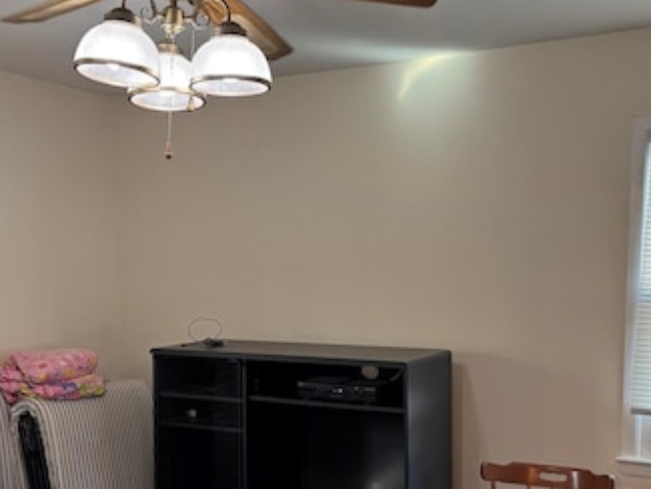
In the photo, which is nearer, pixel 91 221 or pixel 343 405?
pixel 343 405

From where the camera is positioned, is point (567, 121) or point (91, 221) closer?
point (567, 121)

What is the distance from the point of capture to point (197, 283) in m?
4.13

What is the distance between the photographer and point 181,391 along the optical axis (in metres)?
3.55

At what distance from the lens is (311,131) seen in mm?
3839

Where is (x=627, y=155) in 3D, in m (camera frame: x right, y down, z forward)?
(1.13, -0.33, 3.21)

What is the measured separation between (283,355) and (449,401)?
73cm

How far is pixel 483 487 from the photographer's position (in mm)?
3403

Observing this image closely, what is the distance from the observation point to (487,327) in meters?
3.42

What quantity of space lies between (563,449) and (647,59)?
1.51 m

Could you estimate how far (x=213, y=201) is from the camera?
4.08 m

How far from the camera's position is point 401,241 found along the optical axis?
361 cm

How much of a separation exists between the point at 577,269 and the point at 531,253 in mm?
191

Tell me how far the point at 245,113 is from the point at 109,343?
1.40 metres

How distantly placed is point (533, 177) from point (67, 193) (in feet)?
7.31

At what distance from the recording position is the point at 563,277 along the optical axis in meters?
3.29

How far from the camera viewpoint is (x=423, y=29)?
10.3ft

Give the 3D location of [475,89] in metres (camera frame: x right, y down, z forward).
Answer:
(0.61, -0.63, 3.49)

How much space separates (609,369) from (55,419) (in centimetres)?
227

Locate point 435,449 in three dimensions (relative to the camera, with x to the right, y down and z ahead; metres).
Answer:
(0.44, 0.83, 3.28)

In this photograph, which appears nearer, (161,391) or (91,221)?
(161,391)
